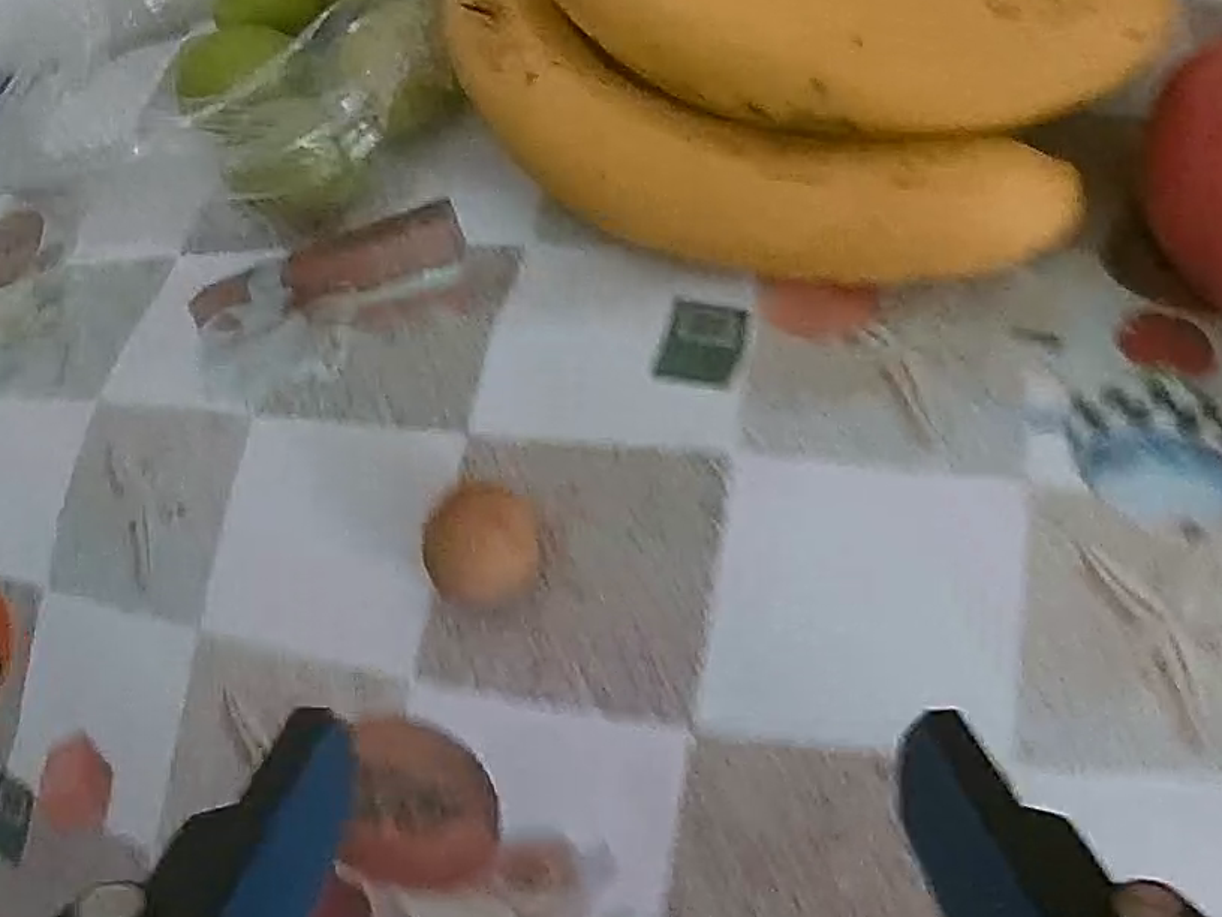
Asked which side of the small round brown fruit located at [485, 531] the green fruit located at [211, 65] is on, which answer would be a lie, left or right? -> right
Using pixel coordinates with the origin at the top-left corner, does the green fruit located at [211, 65] have a smaller x value than the small round brown fruit located at [485, 531]? -> yes
If this image loads line by line from the bottom up, which of the green fruit located at [211, 65] or the small round brown fruit located at [485, 531] appears on screen first? -> the small round brown fruit
Treating the image as a 2D array with row 0 at the bottom, is the green fruit located at [211, 65] in a higher-numbered row than the small round brown fruit located at [485, 531]? -> yes
